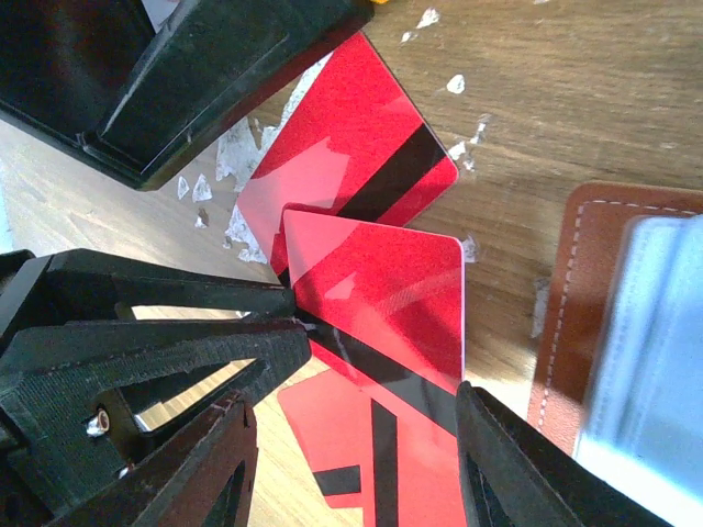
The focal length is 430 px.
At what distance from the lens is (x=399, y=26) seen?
0.111 m

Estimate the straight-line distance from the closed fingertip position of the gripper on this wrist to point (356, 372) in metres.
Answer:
0.057

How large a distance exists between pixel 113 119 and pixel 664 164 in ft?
0.488

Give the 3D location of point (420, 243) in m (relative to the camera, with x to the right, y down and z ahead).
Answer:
(0.019, -0.006, 0.122)

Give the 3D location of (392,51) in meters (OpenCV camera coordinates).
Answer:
(0.011, -0.057, 0.114)

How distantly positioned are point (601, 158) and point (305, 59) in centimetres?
6.8

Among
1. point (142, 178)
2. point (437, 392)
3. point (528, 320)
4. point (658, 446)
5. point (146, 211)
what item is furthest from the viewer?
point (146, 211)

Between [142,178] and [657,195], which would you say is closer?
[657,195]

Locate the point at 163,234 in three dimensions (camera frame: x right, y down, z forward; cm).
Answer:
(-10.1, -1.6, 22.7)

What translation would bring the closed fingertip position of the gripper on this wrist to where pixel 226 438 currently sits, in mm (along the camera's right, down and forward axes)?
(-23, -2, -19)

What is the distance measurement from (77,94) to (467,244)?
0.140 metres

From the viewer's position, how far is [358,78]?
0.403 ft

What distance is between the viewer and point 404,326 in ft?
0.435

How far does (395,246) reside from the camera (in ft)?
0.420

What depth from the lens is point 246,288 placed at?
0.154m

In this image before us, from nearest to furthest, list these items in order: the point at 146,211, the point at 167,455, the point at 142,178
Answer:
the point at 167,455 → the point at 142,178 → the point at 146,211

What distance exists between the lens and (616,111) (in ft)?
0.278

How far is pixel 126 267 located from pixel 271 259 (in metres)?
0.051

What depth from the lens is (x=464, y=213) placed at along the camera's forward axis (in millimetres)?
112

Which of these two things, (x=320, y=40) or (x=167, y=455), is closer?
(x=167, y=455)

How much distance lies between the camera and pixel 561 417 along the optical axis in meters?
0.103

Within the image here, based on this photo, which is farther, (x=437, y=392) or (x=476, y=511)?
(x=437, y=392)

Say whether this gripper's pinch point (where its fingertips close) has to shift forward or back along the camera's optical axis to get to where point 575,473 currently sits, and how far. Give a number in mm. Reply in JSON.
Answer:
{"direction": "back", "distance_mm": 38}

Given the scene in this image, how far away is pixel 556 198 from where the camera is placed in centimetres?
9.6

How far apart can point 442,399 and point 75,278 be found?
12.3 centimetres

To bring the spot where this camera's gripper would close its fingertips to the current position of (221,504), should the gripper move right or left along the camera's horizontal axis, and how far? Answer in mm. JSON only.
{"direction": "left", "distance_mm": 25}

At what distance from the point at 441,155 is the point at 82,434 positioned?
116 millimetres
